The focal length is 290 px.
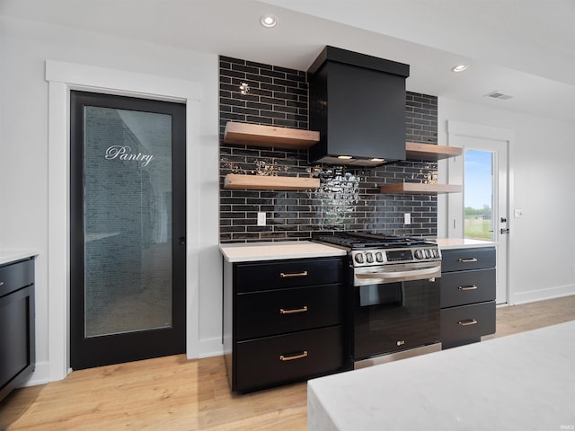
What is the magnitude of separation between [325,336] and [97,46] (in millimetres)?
2782

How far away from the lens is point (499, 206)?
376 cm

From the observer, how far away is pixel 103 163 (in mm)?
2303

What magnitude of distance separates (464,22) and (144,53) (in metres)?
2.72

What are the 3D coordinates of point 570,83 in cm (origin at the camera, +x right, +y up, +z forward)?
(301, 141, 304)

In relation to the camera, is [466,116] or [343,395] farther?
[466,116]

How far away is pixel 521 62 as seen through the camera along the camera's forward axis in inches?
108

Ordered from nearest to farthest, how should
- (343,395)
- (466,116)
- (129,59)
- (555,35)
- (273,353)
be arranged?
(343,395), (273,353), (129,59), (555,35), (466,116)

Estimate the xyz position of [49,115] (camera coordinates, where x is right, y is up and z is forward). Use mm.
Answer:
(-1742, 734, 2098)

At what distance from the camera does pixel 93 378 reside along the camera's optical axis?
2.11 m

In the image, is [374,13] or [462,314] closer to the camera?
[374,13]

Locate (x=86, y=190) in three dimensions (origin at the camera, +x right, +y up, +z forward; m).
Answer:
(-1.59, 0.20, 2.27)

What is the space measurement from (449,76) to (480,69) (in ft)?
0.83

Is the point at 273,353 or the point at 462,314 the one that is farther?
the point at 462,314

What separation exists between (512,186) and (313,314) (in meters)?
3.52

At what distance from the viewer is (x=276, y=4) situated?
6.15 feet

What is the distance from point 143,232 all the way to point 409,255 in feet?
7.10

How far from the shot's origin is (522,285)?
3912mm

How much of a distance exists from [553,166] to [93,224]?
5.81 m

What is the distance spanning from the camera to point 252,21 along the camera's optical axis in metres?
2.04

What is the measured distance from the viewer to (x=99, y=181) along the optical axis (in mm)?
2295

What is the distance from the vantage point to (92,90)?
2.23 m

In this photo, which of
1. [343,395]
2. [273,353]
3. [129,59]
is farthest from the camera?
[129,59]
